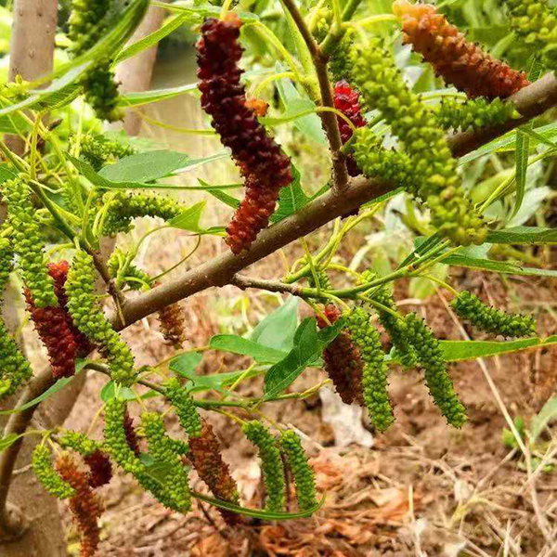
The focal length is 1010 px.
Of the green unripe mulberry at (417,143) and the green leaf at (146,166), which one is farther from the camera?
The green leaf is further away.

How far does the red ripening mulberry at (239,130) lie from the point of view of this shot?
About 38 cm.

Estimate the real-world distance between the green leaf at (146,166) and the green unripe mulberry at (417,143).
My estimate is 15 cm.

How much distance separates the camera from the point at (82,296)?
I'd say 46 cm.

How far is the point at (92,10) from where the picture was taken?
33 cm, roughly.

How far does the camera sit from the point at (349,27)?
38 cm.

